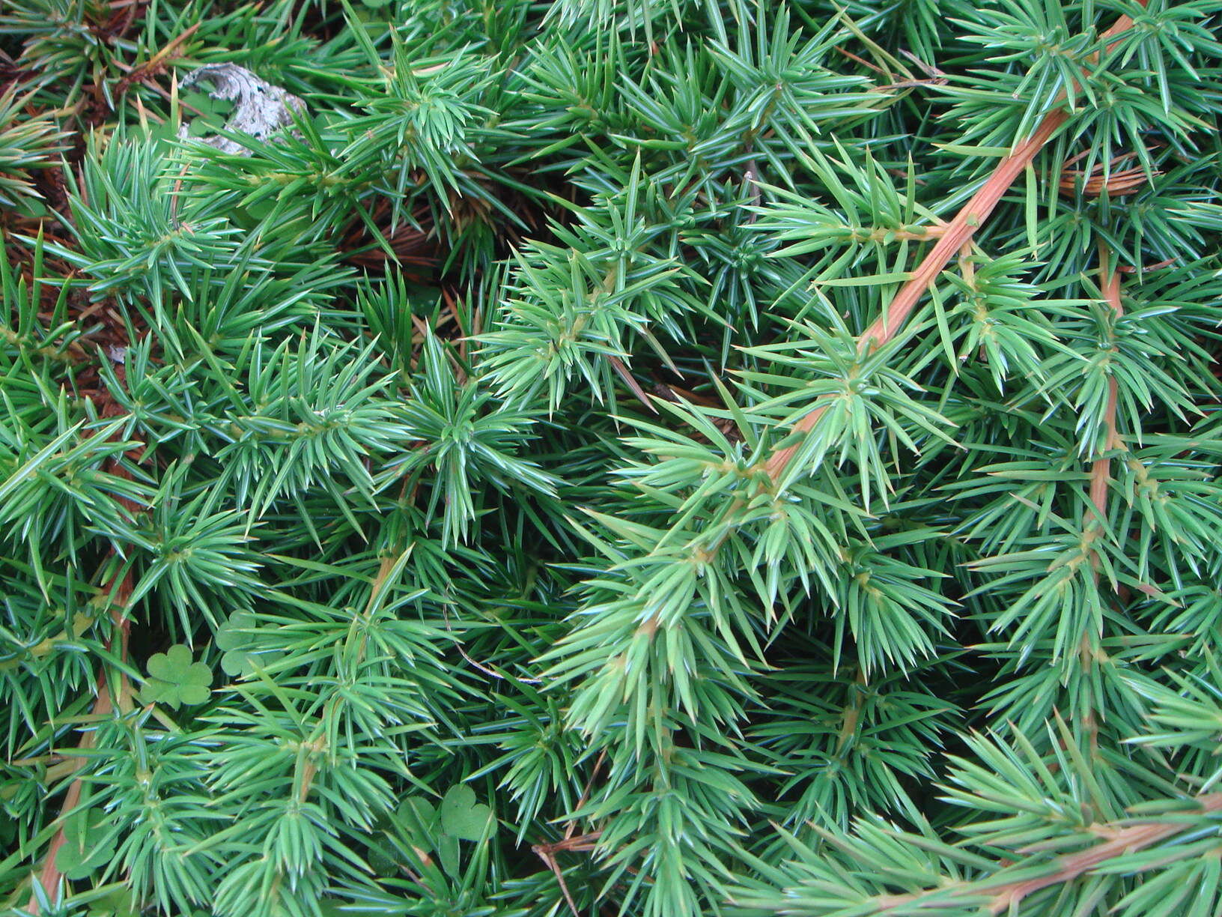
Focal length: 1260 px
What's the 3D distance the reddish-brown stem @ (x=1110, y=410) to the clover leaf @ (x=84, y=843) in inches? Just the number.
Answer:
9.3
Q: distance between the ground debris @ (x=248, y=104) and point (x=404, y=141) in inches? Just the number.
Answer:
3.0
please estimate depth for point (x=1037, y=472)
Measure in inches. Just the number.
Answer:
10.4
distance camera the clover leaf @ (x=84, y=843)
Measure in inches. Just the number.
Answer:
10.7
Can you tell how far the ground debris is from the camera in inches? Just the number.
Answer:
13.2
